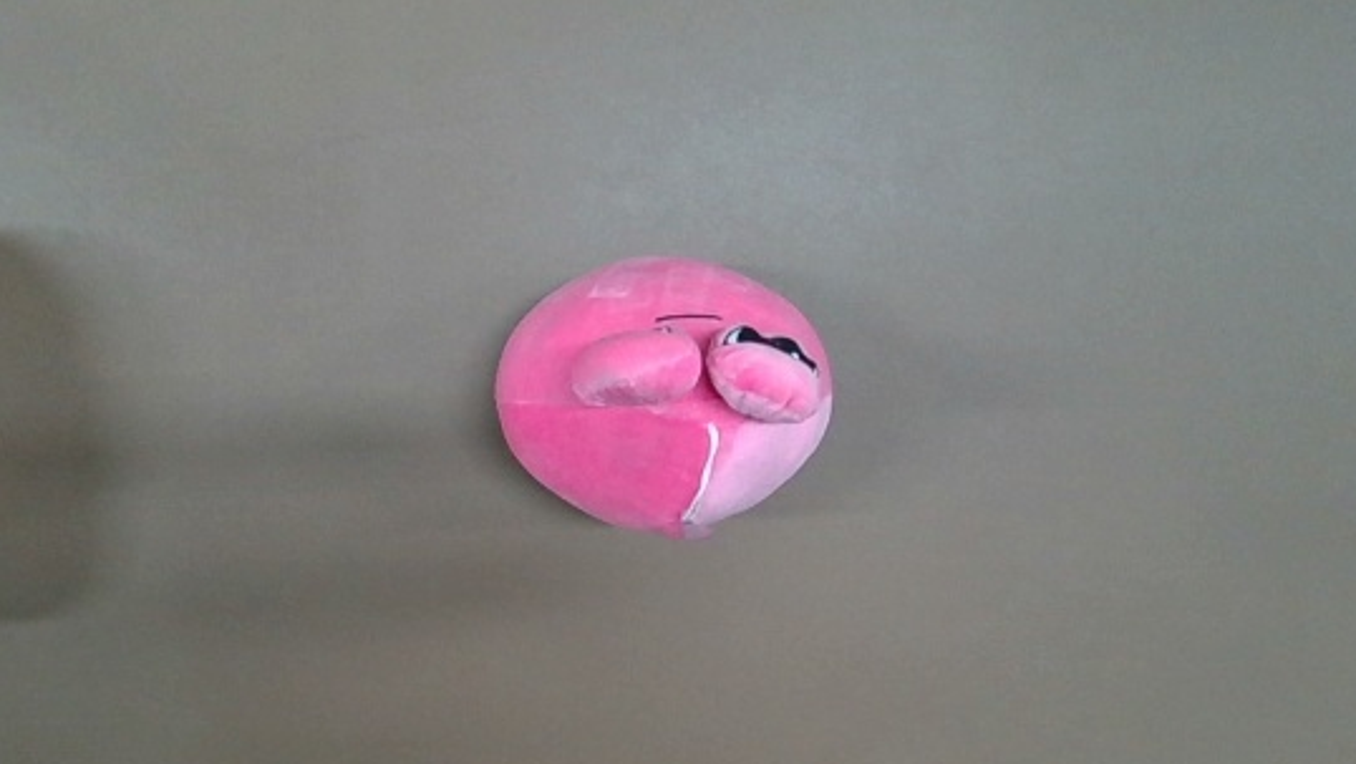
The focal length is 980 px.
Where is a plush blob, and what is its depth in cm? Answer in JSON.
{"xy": [661, 384], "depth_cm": 43.9}
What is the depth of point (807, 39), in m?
0.589
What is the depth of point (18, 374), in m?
0.627
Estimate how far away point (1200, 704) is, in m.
0.667
